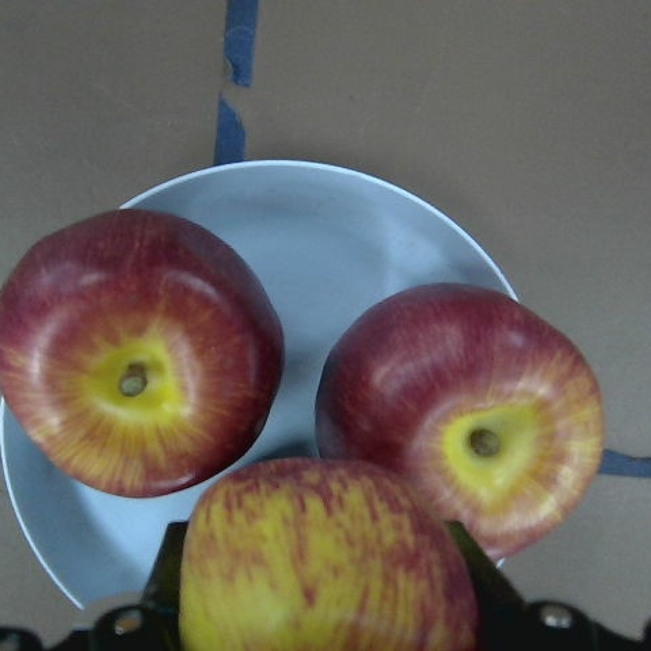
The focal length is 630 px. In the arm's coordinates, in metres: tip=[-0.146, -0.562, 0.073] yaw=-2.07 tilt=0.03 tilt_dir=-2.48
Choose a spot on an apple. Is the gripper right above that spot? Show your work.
Apple: at (137, 338)
Spot straight below the gripper: (296, 460)
Error right in the picture ≈ -0.042 m
Error up in the picture ≈ 0.056 m
Picture right, in the arm's axes = (cos(yaw), sin(yaw)) = (cos(-2.07), sin(-2.07)) = (-0.479, -0.878)
Picture up, in the arm's axes = (-sin(yaw), cos(yaw)) = (0.878, -0.479)
Move = error right · picture right + error up · picture up = -0.042 · (-0.479, -0.878) + 0.056 · (0.878, -0.479) = (0.069, 0.010) m
New position = tip + move = (-0.146, -0.562) + (0.069, 0.010) = (-0.077, -0.552) m
Length of the move = √(0.069² + 0.010²) = 0.070 m
Lined up (within 0.02 m)? 0.070 ≥ 0.02, so no
